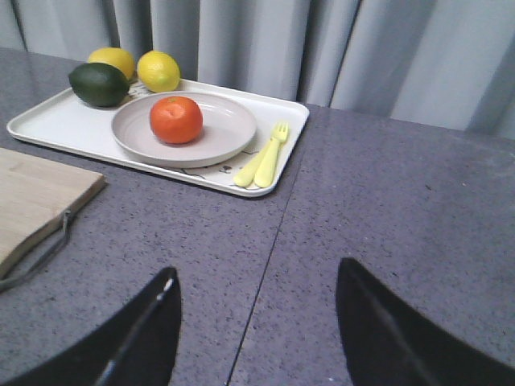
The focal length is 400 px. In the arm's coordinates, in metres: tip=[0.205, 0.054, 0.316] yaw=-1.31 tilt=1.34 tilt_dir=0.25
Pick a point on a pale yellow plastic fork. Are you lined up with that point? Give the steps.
Pale yellow plastic fork: at (265, 173)
Where the gripper would land if lowered straight down: below the picture
Gap right in the picture ≈ 0.015 m
Gap up in the picture ≈ 0.340 m
Picture right, in the arm's axes = (cos(yaw), sin(yaw)) = (cos(-1.31), sin(-1.31)) = (0.258, -0.966)
Picture up, in the arm's axes = (-sin(yaw), cos(yaw)) = (0.966, 0.258)
Move = gap right · picture right + gap up · picture up = 0.015 · (0.258, -0.966) + 0.340 · (0.966, 0.258) = (0.332, 0.073) m
Target = tip + move = (0.205, 0.054) + (0.332, 0.073) = (0.537, 0.127) m
Distance to move = √(0.332² + 0.073²) = 0.340 m
Lined up (within 0.02 m)? 0.340 ≥ 0.02, so no
